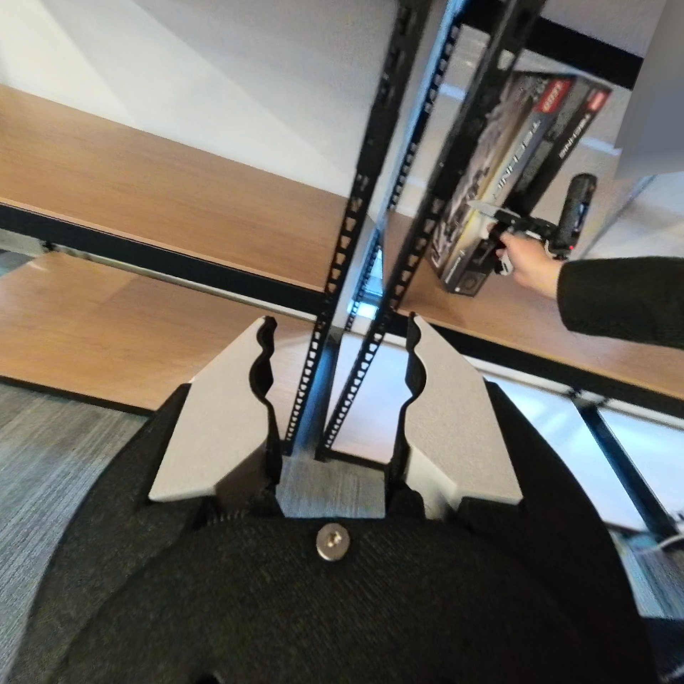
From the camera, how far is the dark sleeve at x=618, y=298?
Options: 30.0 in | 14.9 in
14.9 in
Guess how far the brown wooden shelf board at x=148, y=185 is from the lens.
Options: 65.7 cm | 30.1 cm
65.7 cm
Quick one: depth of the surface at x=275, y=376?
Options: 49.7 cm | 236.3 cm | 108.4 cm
108.4 cm
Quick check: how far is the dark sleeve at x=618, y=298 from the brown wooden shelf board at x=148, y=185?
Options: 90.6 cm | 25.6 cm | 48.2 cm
90.6 cm
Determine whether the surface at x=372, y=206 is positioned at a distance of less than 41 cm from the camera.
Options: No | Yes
No
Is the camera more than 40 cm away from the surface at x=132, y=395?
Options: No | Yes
Yes
